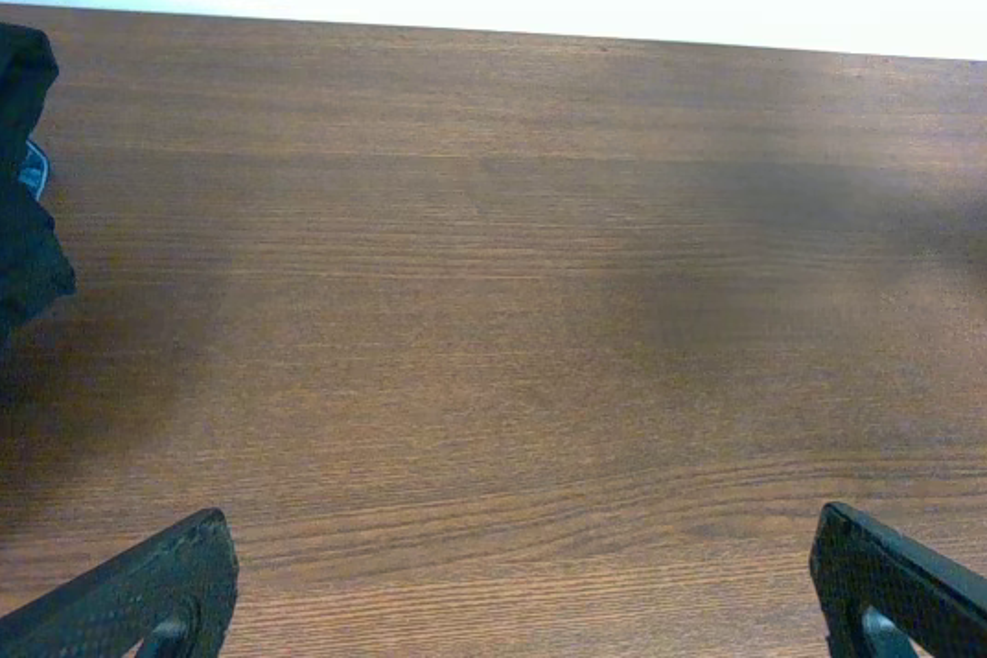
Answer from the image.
[INFO] fingertips → the black fabric @ (4, 271): 0.285m
